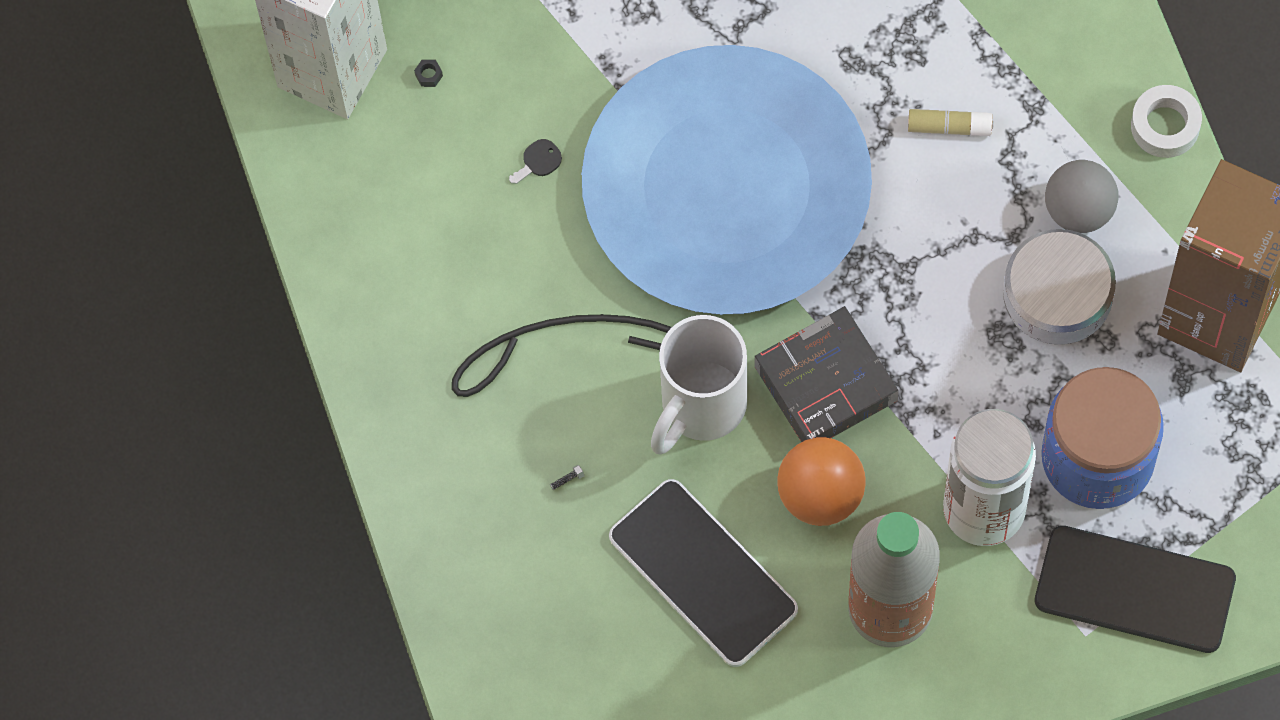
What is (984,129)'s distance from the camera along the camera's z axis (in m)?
3.462

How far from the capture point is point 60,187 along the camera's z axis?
419.9 centimetres

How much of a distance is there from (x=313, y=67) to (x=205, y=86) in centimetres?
82.6

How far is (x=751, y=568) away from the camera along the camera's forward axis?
3.354 meters

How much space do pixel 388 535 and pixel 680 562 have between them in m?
0.224

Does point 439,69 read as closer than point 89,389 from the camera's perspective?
Yes

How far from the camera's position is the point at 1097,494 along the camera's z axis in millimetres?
3332

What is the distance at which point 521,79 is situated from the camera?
3.503m

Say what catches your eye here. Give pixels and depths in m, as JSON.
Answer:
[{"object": "box", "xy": [1226, 268], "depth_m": 3.233}, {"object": "bolt", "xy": [568, 477], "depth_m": 3.383}]

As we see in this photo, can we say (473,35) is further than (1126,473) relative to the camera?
Yes

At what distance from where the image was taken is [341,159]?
3.484 m

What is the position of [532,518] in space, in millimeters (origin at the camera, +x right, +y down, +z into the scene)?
(-82, 121, 3380)

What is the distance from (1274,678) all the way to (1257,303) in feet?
2.697

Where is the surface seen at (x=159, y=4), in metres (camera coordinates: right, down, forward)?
(-0.462, -0.342, 4.260)

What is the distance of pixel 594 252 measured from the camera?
11.325 feet

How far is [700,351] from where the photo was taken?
11.127ft

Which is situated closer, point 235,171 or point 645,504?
point 645,504

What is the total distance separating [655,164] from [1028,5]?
0.325 m
